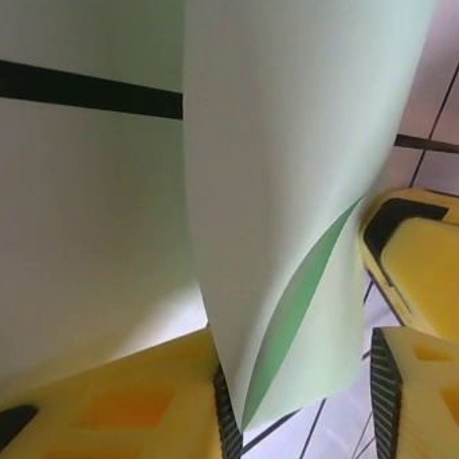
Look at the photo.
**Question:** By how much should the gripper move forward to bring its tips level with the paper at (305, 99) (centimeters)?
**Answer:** 1.3cm

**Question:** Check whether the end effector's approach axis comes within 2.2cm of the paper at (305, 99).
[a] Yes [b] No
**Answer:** b

